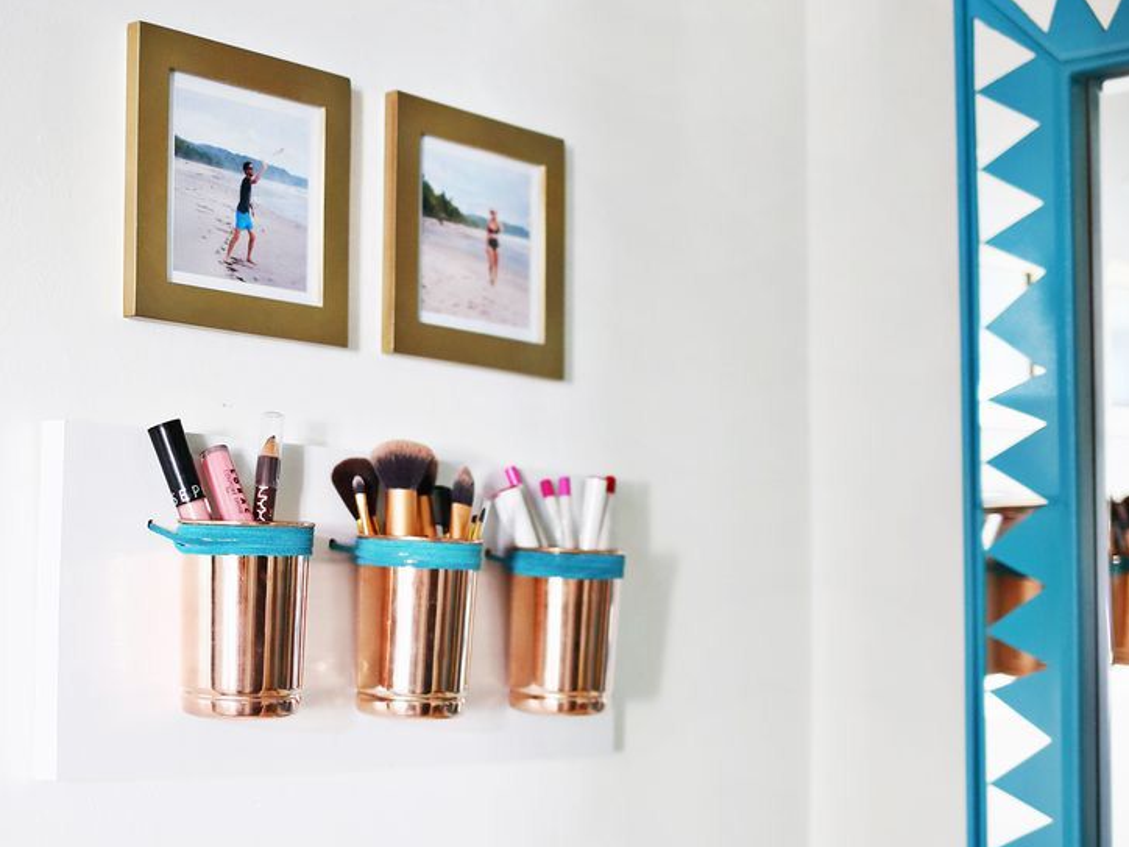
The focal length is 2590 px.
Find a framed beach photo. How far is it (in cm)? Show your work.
Pixel: (236, 187)
Edges: (195, 38), (276, 334)
Apparent span = sqrt((276 - 195)**2 + (334 - 38)**2) = 307 px
Actual span ~ 15.3 cm
Depth = focal length * actual span / apparent span = 2590 * 15.3 / 307 = 129.1 cm
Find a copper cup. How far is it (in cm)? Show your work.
Pixel: (414, 626)
Edges: (412, 716), (417, 540)
Apparent span = sqrt((417 - 412)**2 + (716 - 540)**2) = 176 px
Actual span ~ 8.9 cm
Depth = focal length * actual span / apparent span = 2590 * 8.9 / 176 = 131.0 cm
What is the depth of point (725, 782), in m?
1.598
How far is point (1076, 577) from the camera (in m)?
1.512
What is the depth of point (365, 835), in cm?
136.2
